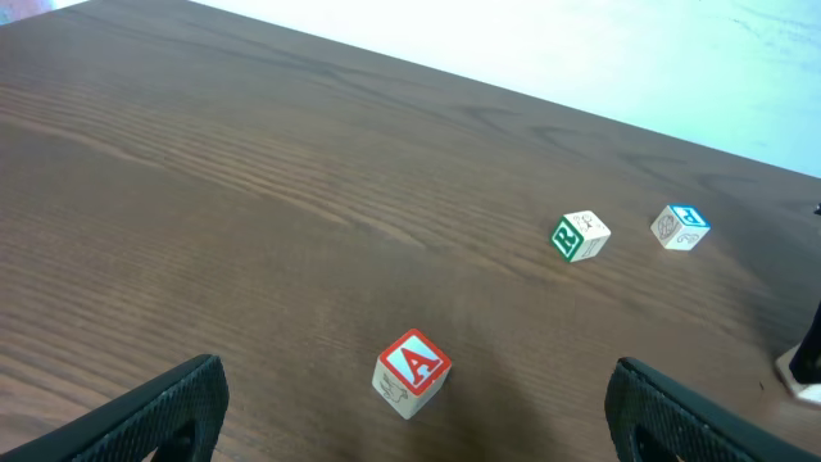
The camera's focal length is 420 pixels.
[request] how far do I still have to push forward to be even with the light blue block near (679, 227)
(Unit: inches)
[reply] Depth-wise, along the approach, the light blue block near (679, 227) lies in front of the fingers by 10.2 inches.
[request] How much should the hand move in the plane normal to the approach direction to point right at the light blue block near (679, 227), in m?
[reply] To center the light blue block near (679, 227) on the tool axis, the gripper moves 0.235 meters right and 0.086 meters down.
